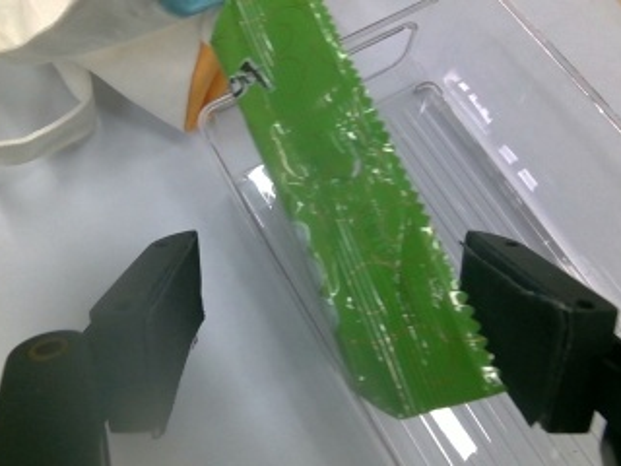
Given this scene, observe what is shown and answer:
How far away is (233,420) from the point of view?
20.9 centimetres

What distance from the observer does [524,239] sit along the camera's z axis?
249mm

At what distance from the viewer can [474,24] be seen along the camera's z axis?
291 mm

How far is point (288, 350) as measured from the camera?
0.721 feet

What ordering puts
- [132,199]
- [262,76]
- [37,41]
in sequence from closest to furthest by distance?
[262,76], [37,41], [132,199]

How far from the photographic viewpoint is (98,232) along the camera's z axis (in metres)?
0.234

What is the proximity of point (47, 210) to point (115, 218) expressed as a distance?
4.0cm

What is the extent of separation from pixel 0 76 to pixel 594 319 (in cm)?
33.1

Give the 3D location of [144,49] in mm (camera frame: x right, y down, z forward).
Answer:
(-85, -94, 211)

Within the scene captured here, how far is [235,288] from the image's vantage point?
0.229 meters

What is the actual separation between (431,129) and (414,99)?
23mm

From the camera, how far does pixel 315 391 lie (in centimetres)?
21.5

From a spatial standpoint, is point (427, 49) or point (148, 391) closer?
point (148, 391)

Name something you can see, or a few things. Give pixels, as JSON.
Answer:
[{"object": "clear plastic bin", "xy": [552, 146]}, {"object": "green packet", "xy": [358, 224]}]

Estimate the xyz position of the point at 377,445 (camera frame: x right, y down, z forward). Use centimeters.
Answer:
(3.3, 10.4, 20.8)

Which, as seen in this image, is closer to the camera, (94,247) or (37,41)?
(37,41)

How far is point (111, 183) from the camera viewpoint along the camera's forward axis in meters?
0.243

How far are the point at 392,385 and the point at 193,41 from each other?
0.191 meters
